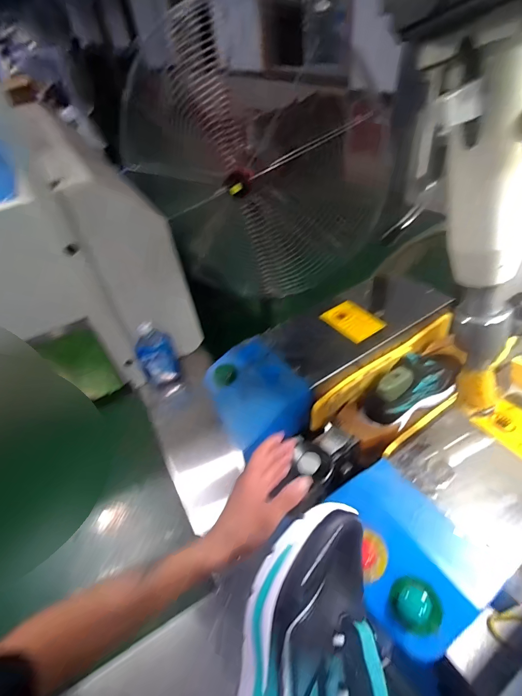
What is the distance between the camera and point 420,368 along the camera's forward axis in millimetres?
637

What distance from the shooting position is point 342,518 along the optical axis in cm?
31.8

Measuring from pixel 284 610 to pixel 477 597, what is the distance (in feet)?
0.942

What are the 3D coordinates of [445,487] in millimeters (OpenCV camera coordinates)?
(265, 201, 500)

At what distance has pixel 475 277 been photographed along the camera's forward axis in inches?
14.51

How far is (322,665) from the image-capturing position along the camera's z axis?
25.9 centimetres

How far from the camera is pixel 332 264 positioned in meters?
1.098

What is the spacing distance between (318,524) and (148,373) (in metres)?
0.799

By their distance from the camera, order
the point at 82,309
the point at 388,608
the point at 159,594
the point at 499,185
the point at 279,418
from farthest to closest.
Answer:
the point at 82,309
the point at 279,418
the point at 388,608
the point at 159,594
the point at 499,185

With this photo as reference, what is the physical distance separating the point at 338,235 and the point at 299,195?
0.568ft

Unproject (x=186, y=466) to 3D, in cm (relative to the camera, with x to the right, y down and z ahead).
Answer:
(-17.9, 28.3, 83.1)

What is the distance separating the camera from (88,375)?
37.72 inches

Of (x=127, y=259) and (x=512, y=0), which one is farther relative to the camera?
(x=127, y=259)

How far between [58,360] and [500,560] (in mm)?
976

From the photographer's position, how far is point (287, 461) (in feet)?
1.546

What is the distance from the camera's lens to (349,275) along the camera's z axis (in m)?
1.091

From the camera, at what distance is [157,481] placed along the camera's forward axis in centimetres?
84.8

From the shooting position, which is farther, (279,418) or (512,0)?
(279,418)

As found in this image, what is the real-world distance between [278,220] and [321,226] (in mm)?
130

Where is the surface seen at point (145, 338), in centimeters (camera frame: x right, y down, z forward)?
(-31.5, -2.6, 94.3)

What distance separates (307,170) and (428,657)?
1027mm

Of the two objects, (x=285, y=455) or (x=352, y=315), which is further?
(x=352, y=315)

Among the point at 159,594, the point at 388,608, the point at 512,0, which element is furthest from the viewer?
the point at 388,608
